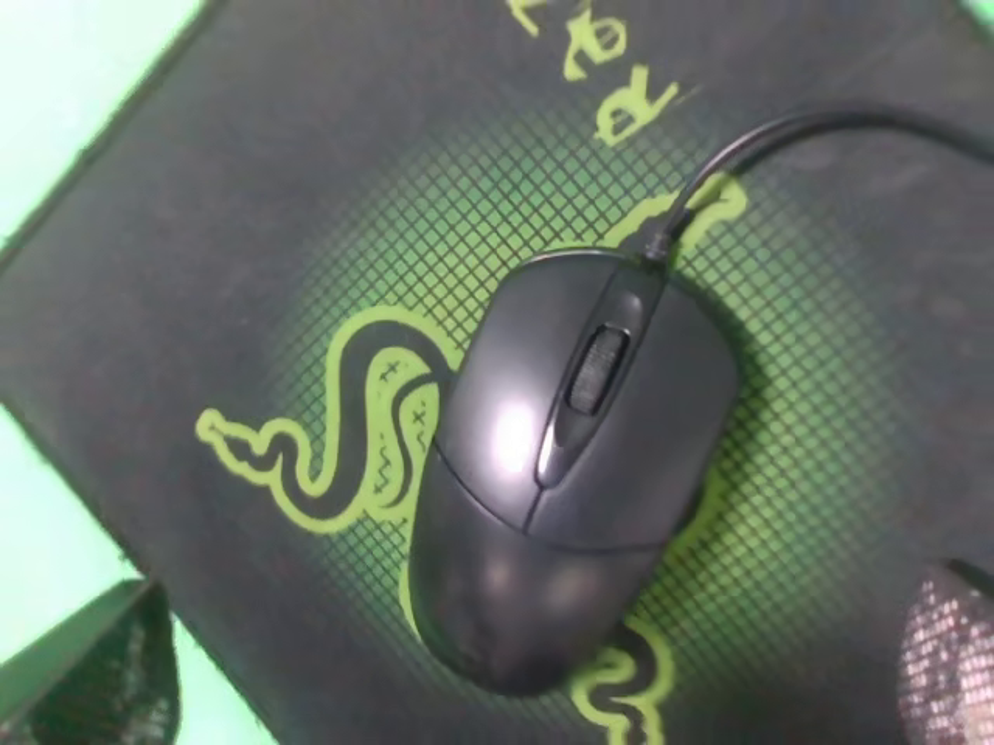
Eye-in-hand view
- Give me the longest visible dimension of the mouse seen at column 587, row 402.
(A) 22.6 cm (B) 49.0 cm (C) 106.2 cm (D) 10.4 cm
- D
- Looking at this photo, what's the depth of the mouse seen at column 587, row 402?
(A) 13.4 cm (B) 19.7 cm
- B
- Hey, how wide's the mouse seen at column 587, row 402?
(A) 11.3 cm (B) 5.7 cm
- B
